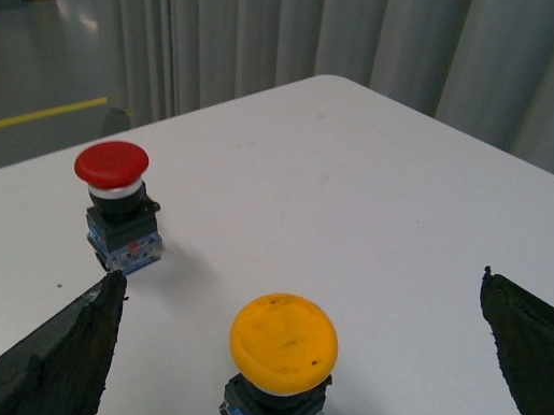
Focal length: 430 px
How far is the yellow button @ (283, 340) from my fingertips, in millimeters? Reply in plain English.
approx 60mm
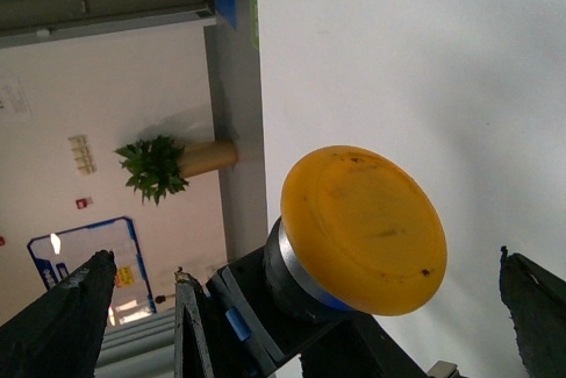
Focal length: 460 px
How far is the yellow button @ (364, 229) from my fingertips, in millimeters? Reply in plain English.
approx 19mm
